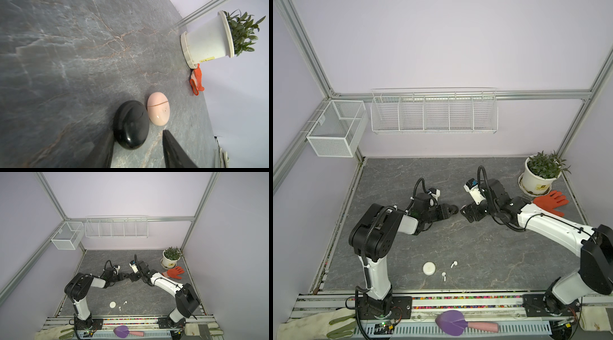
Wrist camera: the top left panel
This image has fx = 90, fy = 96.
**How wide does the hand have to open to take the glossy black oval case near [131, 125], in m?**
0.043 metres.

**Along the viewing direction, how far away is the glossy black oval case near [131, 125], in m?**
0.095 metres.

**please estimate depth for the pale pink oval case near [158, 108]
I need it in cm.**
14.1 centimetres.

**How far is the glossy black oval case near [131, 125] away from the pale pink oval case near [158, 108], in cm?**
6.0 centimetres.

